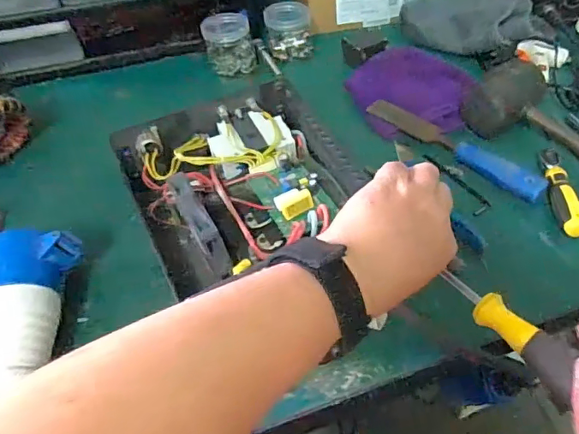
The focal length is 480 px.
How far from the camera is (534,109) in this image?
0.518 m

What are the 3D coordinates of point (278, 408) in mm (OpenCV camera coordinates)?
(-5, 146, 382)

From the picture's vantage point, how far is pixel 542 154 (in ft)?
1.656

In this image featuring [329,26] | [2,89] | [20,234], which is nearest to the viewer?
[20,234]

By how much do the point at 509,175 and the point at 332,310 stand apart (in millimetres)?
321

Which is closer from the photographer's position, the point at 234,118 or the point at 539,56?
the point at 234,118

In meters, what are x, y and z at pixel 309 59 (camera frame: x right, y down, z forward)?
(0.032, -0.227, 0.691)

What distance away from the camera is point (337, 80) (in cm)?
65.0

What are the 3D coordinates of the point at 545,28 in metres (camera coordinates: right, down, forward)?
(0.384, -0.284, 0.666)

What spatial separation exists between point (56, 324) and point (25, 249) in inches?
2.70

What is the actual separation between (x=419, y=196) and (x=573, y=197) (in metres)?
0.230

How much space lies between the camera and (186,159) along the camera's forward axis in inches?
17.84

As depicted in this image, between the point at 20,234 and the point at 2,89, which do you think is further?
the point at 2,89

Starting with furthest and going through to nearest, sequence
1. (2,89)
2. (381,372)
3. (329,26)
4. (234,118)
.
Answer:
(329,26) > (2,89) > (234,118) > (381,372)

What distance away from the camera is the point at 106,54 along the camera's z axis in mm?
744

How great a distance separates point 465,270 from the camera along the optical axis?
0.431 meters

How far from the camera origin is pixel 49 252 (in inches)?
17.54

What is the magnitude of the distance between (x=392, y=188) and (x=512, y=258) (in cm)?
20.9

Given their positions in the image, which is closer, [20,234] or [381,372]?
[381,372]

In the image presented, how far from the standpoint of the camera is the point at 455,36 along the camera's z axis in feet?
2.226

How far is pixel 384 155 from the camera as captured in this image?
1.846ft

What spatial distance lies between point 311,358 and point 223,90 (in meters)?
0.506

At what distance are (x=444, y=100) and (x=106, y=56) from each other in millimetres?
478
